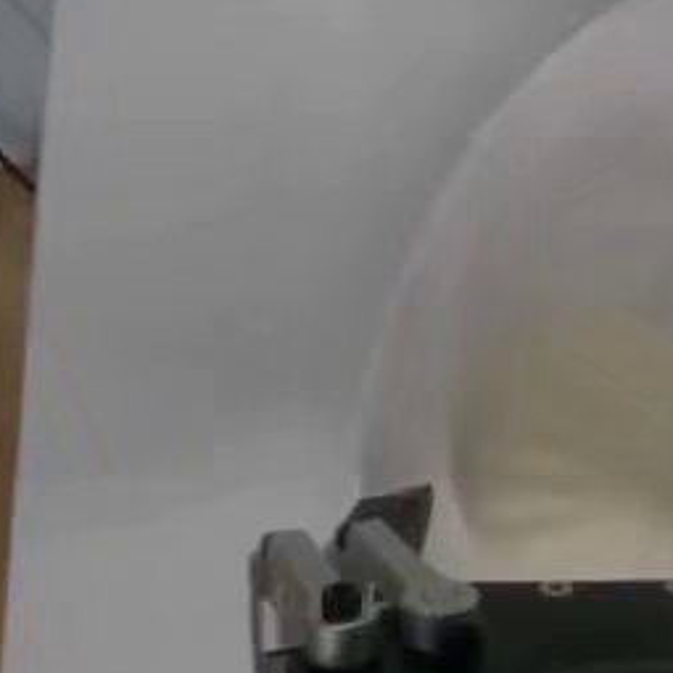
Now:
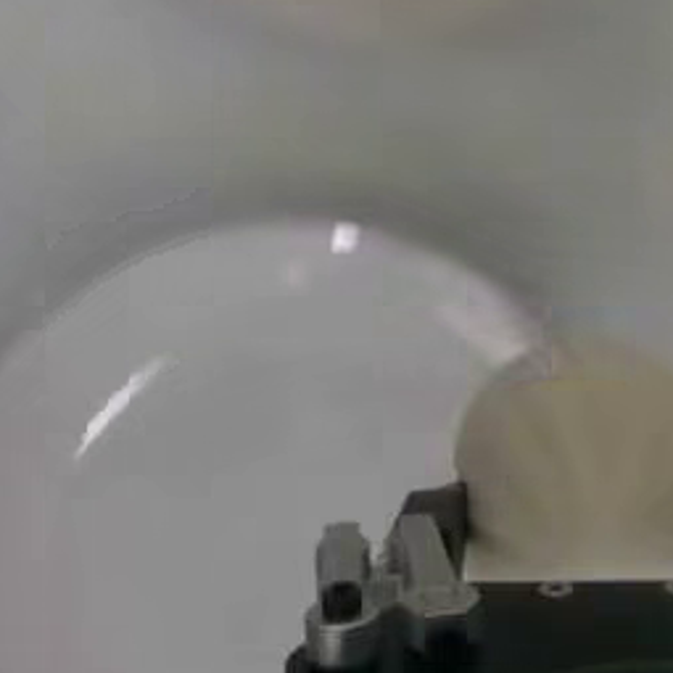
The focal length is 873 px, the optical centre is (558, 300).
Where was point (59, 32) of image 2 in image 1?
out of view
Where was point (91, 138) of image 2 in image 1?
out of view
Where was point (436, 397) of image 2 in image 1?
out of view
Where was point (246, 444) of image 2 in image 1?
out of view
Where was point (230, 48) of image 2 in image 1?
out of view
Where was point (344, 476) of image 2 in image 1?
out of view
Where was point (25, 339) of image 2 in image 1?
[530, 84]
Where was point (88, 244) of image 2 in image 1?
out of view
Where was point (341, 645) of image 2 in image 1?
on the gripper
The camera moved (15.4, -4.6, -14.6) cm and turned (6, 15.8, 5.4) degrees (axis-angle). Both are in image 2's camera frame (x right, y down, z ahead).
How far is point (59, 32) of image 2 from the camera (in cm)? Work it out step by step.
In image 1: out of view, so can't triangulate
Depth by eye ≈ 40.0 cm
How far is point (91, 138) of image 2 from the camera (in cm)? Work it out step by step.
In image 1: out of view, so can't triangulate
Depth by eye ≈ 40.3 cm
